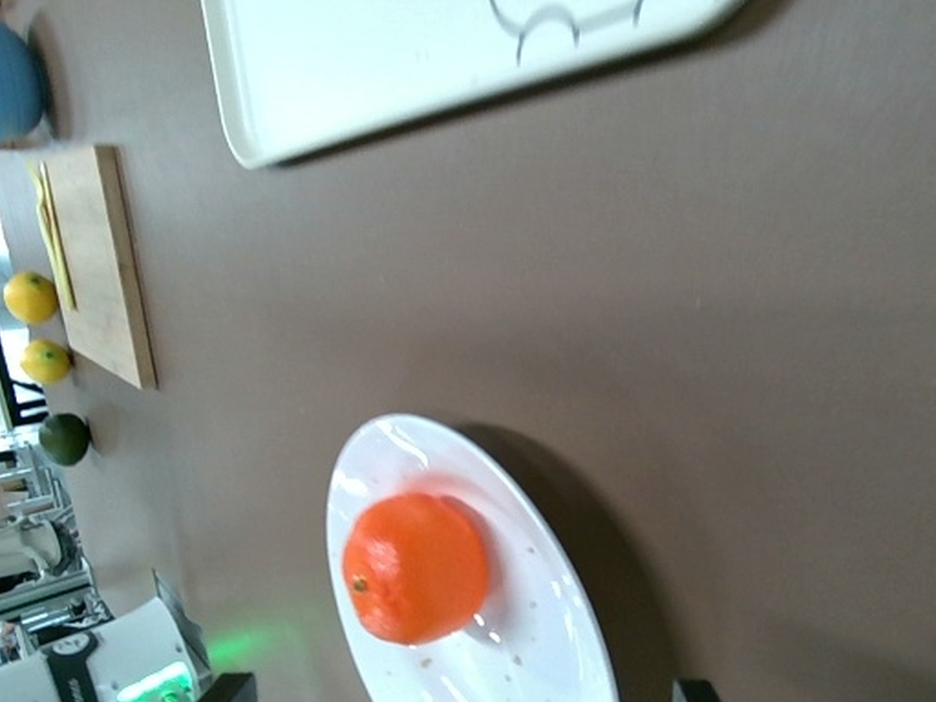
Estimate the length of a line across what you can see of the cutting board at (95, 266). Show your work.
Real span ≈ 24.1 cm
Opposite edges: (75, 148), (114, 373)
Span in the image = √((114 - 75)² + (373 - 148)²) = 228 px
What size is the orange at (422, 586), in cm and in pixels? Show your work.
Real span ≈ 6.9 cm
Opposite edges: (393, 498), (439, 637)
Span in the image = √((439 - 393)² + (637 - 498)²) = 146 px
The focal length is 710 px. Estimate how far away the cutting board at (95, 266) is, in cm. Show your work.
Depth = focal length · real span / span in the image = 710 · 24.1 / 228 = 75.0 cm
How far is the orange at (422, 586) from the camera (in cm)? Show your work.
Depth = focal length · real span / span in the image = 710 · 6.9 / 146 = 33.6 cm
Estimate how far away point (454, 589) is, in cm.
33.0
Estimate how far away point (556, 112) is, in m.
0.261
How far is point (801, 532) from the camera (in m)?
0.228
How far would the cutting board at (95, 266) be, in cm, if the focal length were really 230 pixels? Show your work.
Depth = focal length · real span / span in the image = 230 · 24.1 / 228 = 24.3 cm
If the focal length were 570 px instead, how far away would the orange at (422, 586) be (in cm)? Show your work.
Depth = focal length · real span / span in the image = 570 · 6.9 / 146 = 26.9 cm
